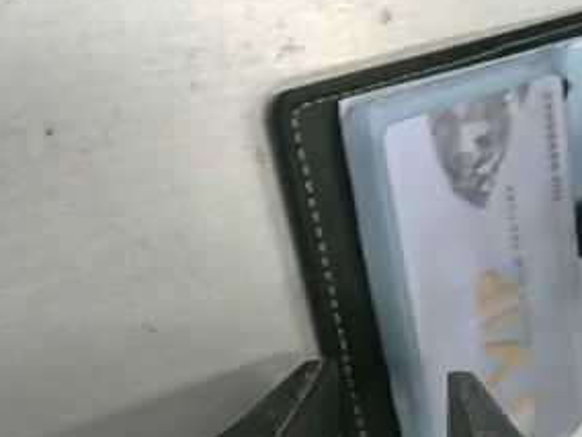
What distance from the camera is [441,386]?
165mm

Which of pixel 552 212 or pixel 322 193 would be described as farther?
pixel 552 212

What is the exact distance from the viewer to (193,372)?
0.471ft

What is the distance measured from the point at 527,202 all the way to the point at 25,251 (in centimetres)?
10.5

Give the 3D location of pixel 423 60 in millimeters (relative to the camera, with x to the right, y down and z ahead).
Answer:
(27, -32, 167)

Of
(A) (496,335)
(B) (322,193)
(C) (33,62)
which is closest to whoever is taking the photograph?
(C) (33,62)

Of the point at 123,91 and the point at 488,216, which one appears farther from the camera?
the point at 488,216

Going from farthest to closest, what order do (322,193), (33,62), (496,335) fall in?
1. (496,335)
2. (322,193)
3. (33,62)

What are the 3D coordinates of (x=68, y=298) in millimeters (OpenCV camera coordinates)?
(-34, 13, 130)

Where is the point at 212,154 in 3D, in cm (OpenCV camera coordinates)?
(-1.3, -1.1, 14.3)

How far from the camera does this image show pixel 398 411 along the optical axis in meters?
0.165

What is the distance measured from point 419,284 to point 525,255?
33 millimetres

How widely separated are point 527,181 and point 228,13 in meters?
0.075

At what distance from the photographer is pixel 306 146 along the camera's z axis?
149 mm

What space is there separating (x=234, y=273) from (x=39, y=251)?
0.034 m

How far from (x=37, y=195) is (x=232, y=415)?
0.171 ft

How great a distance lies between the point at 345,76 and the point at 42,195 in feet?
0.197

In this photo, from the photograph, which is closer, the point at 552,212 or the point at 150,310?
the point at 150,310

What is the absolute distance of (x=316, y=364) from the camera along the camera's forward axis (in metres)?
0.146

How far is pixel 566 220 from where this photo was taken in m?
0.186

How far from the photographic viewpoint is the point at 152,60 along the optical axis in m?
0.136

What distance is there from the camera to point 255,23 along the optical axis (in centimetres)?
14.6

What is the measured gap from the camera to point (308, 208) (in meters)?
0.151
